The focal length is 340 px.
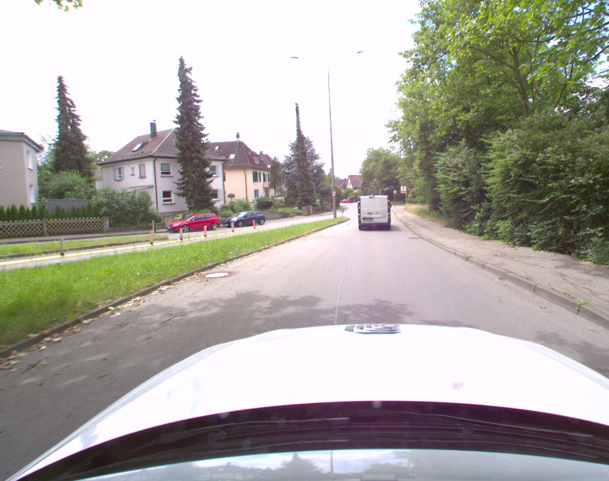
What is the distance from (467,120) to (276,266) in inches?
500

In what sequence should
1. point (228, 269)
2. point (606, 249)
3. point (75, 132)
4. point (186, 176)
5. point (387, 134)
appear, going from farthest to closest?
point (75, 132), point (186, 176), point (387, 134), point (228, 269), point (606, 249)

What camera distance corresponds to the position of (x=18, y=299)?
19.1 feet

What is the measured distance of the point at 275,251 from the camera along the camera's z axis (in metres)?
11.0

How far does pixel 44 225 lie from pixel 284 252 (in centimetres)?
2433

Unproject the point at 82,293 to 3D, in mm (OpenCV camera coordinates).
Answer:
(-3236, 729, 5934)

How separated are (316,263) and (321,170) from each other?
60.3 m

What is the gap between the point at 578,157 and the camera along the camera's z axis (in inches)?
257

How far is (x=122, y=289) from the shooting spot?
6208mm

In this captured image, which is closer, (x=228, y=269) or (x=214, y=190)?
(x=228, y=269)

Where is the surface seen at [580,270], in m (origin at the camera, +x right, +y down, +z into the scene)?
(5.04, 0.59, 5.47)

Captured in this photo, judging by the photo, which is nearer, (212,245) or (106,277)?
(106,277)

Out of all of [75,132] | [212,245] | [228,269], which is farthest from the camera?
[75,132]

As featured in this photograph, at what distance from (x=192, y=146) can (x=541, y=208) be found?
34699 millimetres

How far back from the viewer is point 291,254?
10.1m

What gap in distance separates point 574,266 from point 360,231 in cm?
1232

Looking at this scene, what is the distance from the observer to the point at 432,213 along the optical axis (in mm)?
23698

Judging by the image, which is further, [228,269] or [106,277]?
[228,269]

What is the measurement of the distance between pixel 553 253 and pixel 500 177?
2.93m

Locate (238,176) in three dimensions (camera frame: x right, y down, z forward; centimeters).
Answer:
(-962, -981, 5343)

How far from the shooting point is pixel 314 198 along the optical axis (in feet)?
178

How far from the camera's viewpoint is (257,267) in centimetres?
820

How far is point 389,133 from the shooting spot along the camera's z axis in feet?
92.8
